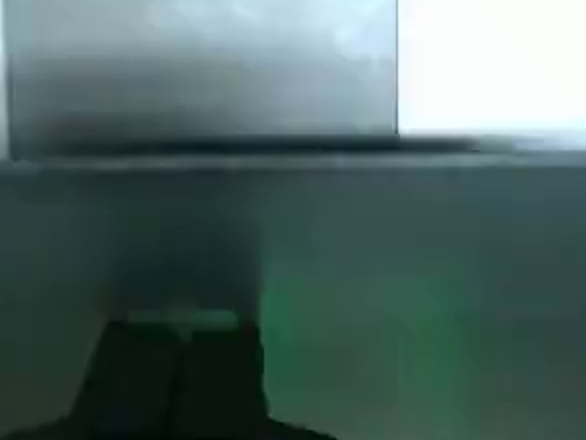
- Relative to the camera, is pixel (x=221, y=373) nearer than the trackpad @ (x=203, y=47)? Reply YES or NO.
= YES
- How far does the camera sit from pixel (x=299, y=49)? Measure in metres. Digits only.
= 0.263
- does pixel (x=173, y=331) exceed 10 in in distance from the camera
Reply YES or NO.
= NO
